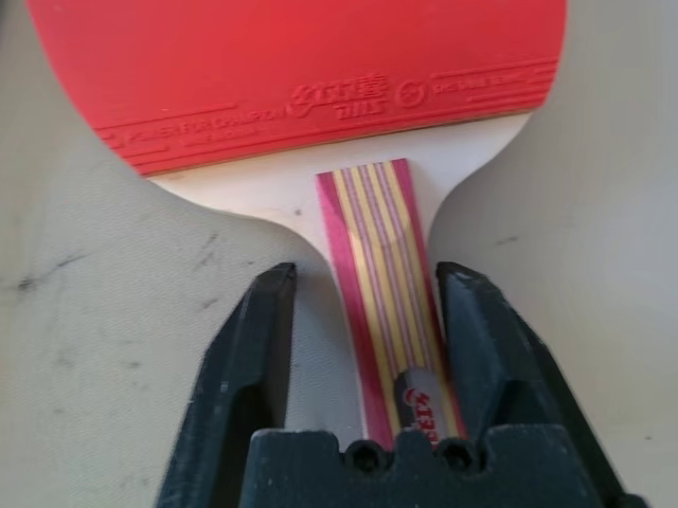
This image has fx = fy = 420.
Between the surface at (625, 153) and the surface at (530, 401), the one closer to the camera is the surface at (530, 401).
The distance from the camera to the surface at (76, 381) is 4.7 in.
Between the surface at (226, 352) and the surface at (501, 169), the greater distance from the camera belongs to the surface at (501, 169).
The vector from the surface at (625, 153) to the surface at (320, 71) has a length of 4.3 in.
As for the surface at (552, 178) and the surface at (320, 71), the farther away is the surface at (552, 178).
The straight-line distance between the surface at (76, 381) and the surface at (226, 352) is 2.7 in.
